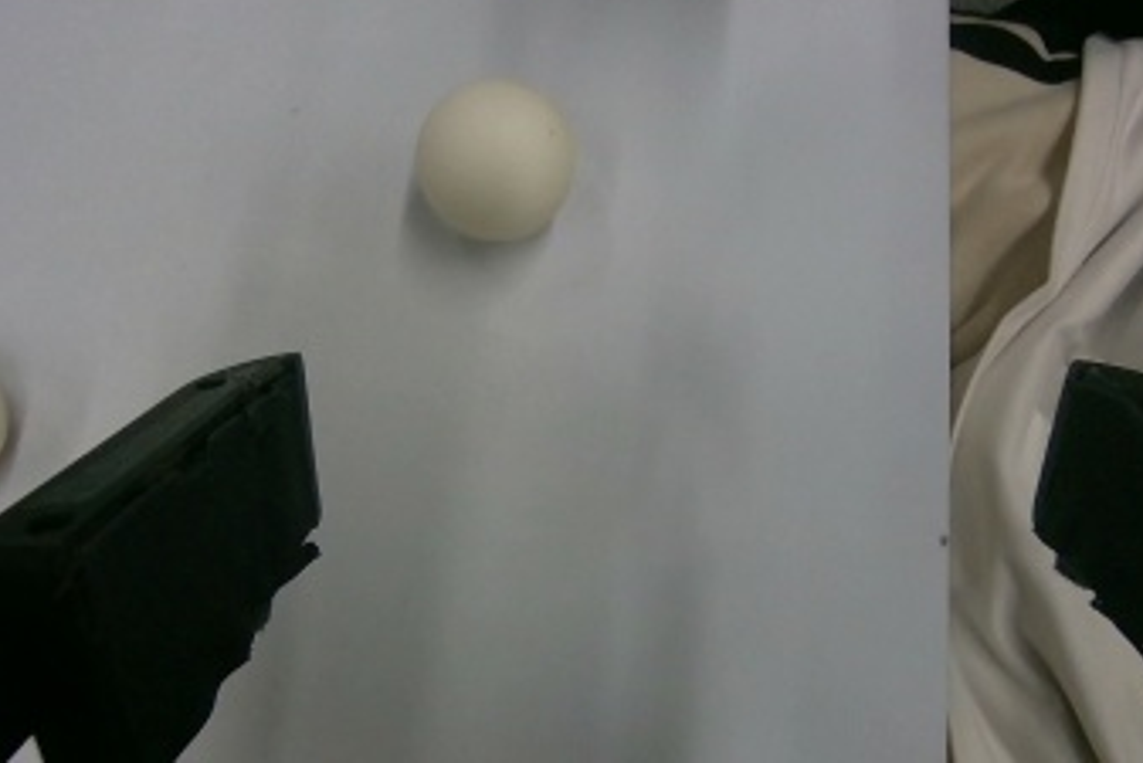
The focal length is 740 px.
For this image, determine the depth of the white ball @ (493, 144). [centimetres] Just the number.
17.2
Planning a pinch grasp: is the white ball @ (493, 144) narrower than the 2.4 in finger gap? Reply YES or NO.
YES
